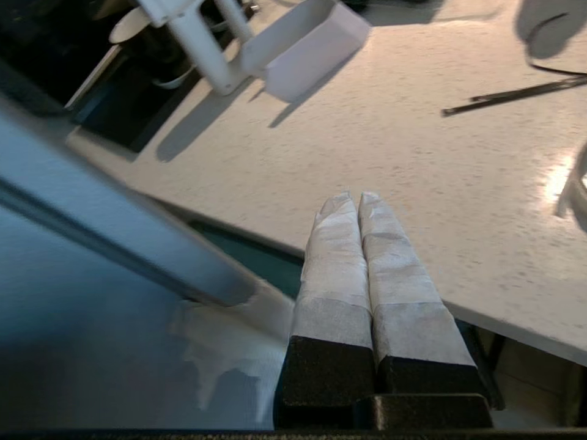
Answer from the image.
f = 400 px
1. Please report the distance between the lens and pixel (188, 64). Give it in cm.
Approx. 69.5cm.
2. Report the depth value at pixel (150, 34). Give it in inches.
Approx. 25.1in.
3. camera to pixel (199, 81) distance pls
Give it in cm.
Approx. 67.7cm.
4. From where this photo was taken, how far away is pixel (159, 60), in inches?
Approx. 26.5in.
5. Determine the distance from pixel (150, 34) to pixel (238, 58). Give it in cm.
Approx. 14.7cm.
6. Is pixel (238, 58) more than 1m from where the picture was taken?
No.
